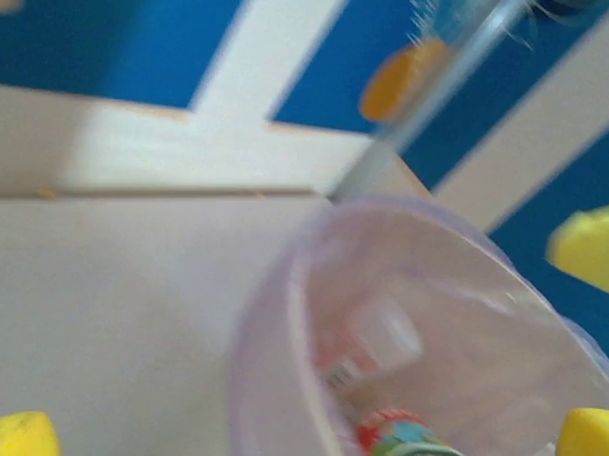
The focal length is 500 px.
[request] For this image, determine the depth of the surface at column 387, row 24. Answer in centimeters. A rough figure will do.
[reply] 67 cm.
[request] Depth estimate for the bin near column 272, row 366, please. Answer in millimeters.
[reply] Its depth is about 207 mm.
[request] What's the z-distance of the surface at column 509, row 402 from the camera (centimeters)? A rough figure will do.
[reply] Close to 38 cm.
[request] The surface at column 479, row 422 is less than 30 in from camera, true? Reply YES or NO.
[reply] YES.
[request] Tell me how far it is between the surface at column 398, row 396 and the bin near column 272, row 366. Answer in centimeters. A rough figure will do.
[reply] They're about 27 cm apart.
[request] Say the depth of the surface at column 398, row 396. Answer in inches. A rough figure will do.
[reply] I'd estimate 17 in.
